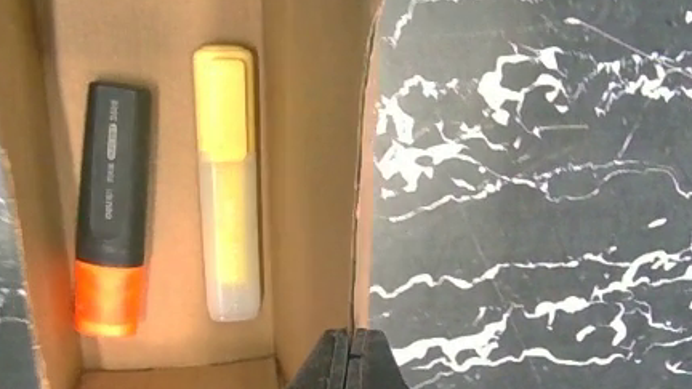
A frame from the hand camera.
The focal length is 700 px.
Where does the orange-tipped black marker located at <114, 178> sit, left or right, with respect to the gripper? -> Left
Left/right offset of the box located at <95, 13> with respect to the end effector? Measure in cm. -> Left 10 cm
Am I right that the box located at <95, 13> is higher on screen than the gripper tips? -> Yes
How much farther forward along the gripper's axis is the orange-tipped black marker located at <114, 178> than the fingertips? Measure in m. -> Approx. 0.13 m
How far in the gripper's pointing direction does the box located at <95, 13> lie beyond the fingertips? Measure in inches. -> Approx. 7 in
